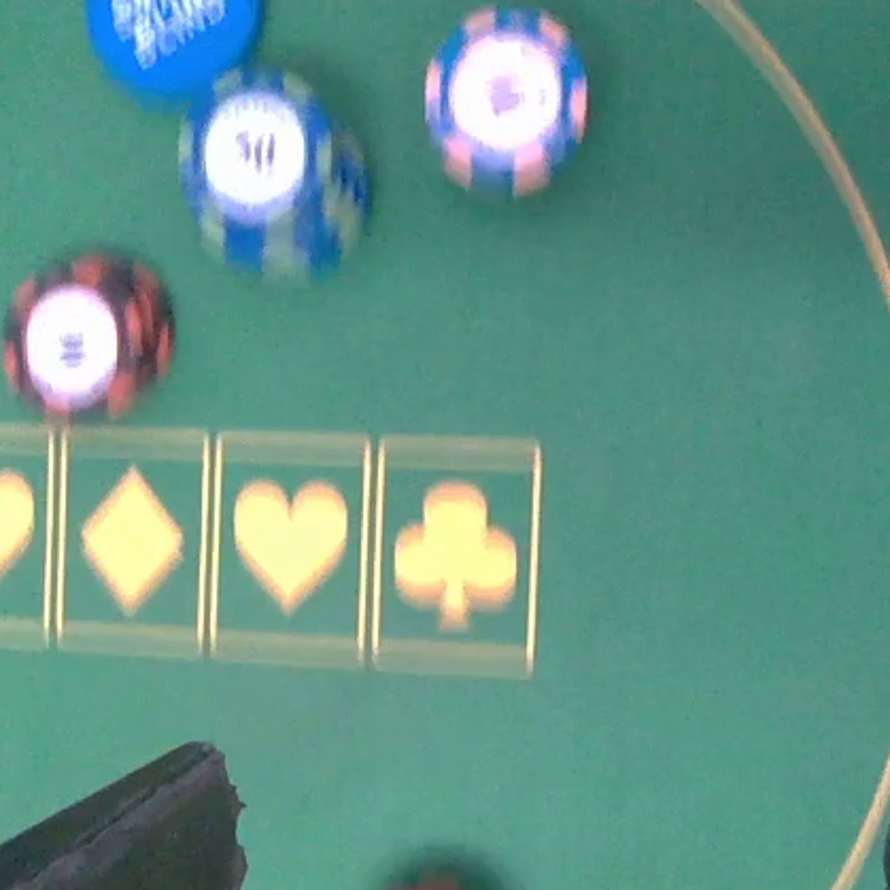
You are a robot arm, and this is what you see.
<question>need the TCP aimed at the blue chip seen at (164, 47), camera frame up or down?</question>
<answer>In the camera picture, the vertical way to aim at the blue chip seen at (164, 47) is up.</answer>
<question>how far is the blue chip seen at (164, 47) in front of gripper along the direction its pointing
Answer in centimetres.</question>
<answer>Measured along the approach axis, the fingertips are short of the blue chip seen at (164, 47) by 17.6 cm.</answer>
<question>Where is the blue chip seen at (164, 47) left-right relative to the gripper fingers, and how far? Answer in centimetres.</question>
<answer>The lateral shift required before the jaws line up with the blue chip seen at (164, 47) is 10.9 cm left.</answer>
